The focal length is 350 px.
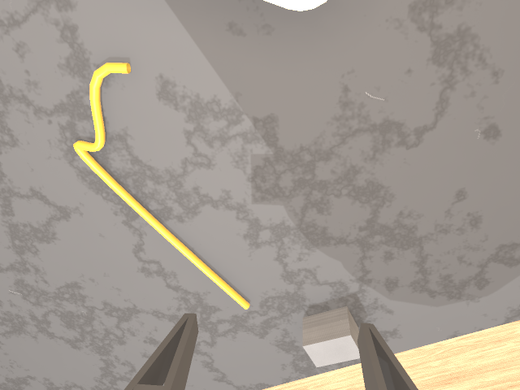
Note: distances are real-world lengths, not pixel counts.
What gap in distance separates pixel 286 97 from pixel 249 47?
1.55 inches

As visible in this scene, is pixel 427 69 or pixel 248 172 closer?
pixel 427 69

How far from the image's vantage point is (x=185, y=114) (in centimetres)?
24.6

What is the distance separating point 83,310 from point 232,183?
9.00 inches

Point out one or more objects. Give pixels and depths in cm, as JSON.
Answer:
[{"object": "block", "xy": [331, 337], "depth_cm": 30.1}]

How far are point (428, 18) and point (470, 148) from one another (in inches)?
3.57

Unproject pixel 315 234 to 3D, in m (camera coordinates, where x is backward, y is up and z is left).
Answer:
(-0.285, -0.032, -0.045)

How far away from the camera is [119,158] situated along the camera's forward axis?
270mm

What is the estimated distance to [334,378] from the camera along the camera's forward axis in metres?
1.51

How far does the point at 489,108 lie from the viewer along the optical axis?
0.727 feet

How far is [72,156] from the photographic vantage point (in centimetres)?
27.3

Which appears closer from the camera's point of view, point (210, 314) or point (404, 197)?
point (404, 197)

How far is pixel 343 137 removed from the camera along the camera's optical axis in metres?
0.24

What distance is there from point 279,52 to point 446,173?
0.14m

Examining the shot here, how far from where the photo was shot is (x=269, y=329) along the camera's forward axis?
0.35 metres

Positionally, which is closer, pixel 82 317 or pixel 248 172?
pixel 248 172

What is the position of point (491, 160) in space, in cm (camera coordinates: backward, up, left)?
(-23.8, 2.4, -15.8)

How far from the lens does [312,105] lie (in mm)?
233
